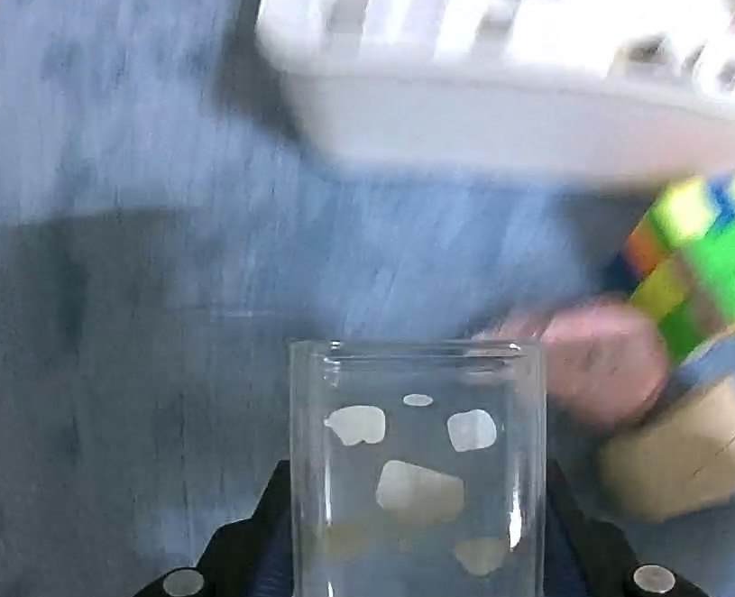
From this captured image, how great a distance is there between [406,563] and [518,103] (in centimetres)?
14.9

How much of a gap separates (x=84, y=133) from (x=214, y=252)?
0.106 metres

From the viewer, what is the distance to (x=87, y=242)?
0.223 metres

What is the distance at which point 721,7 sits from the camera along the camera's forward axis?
0.274m

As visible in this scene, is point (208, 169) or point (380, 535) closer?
point (380, 535)

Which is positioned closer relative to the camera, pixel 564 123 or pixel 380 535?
pixel 380 535

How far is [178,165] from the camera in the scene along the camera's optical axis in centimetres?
23.4

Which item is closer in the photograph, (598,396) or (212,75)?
(598,396)

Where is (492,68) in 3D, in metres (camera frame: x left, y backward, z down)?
(-0.037, -0.159, -0.072)

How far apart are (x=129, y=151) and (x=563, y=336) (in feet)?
0.674

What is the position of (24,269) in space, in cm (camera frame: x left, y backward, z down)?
(15.8, -22.0, -1.6)

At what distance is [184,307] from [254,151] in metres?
0.075

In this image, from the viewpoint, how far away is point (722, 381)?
171 mm

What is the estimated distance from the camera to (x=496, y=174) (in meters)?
0.228

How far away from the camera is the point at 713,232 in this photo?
161 millimetres

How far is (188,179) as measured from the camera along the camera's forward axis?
0.231m

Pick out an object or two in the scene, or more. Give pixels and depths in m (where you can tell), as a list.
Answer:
- clear square glass jar [418,501]
- beige block [680,454]: 0.164 m

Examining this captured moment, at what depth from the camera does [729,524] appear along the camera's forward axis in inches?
6.85
